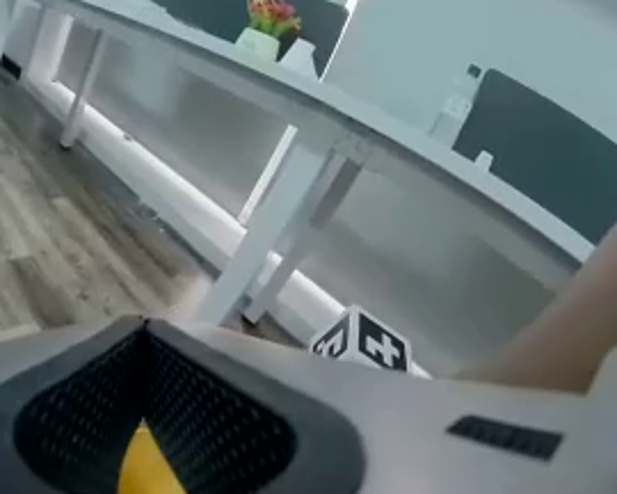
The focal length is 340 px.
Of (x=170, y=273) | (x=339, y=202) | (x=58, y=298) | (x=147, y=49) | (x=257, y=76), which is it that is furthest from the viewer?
(x=170, y=273)

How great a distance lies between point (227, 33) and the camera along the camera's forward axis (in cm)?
101.2

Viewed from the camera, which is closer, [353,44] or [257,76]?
[257,76]

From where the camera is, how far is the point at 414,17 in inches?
44.86

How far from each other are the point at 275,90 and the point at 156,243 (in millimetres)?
932

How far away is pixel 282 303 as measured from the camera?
129.9 centimetres

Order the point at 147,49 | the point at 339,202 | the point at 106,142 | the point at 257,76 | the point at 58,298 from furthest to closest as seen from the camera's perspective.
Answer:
the point at 106,142
the point at 339,202
the point at 58,298
the point at 147,49
the point at 257,76

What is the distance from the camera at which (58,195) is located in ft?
3.490

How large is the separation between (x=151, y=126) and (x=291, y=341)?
4.031 ft

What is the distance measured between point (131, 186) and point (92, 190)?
21.7 centimetres

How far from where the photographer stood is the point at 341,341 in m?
0.293

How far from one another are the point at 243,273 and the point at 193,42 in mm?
405

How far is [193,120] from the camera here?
1.511m

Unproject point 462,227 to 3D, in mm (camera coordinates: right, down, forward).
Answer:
(530, -49, 1283)

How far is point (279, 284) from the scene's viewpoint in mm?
1212

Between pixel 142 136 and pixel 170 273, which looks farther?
pixel 142 136

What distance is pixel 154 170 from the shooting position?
1538 mm

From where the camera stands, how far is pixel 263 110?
1.403 metres

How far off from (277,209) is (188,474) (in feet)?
1.618

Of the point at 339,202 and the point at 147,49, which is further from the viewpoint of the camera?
the point at 339,202

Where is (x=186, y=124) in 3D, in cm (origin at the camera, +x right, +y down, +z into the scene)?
(-55.7, -58.2, 152.9)

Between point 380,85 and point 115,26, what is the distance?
0.961 m

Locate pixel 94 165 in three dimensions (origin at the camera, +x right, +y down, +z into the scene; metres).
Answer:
(-0.990, -0.360, 1.397)
